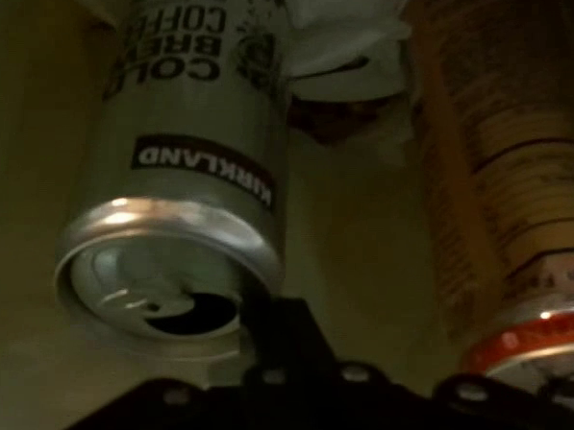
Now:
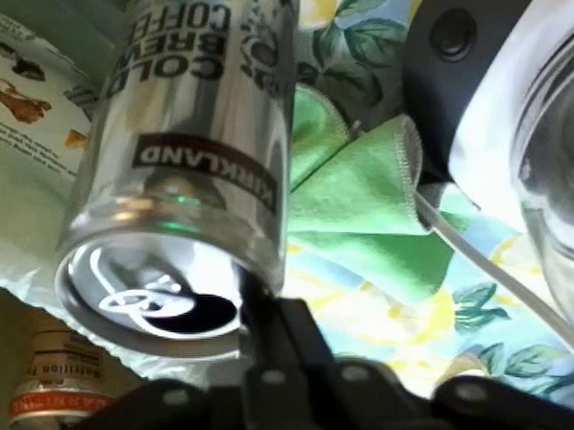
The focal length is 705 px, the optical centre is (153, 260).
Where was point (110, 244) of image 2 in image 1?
moved
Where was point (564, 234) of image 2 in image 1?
out of view
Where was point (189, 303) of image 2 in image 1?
moved
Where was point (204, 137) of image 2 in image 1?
moved
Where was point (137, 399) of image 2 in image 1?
on the gripper
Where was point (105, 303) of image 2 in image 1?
moved
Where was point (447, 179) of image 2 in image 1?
out of view
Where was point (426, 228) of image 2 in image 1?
out of view
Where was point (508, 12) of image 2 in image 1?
out of view
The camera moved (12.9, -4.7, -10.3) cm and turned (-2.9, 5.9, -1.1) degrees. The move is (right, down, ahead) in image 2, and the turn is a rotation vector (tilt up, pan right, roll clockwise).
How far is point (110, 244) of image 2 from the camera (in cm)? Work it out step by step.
Match in image 1: it moved, so can't triangulate
Depth ≈ 15.9 cm
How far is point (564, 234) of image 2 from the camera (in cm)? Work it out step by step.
Match in image 1: out of view, so can't triangulate
Depth ≈ 35.4 cm
